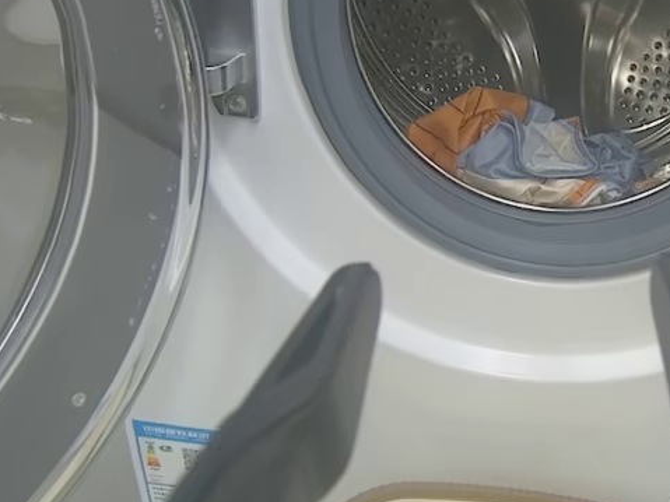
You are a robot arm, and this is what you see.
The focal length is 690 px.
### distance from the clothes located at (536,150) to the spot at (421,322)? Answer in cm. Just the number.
15.8

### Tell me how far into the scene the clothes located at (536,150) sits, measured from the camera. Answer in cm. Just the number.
50.7

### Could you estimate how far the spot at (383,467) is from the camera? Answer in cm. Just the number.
54.9

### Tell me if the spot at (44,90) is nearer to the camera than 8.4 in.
nope

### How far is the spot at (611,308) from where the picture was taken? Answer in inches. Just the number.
17.6

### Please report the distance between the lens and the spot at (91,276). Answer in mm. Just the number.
308

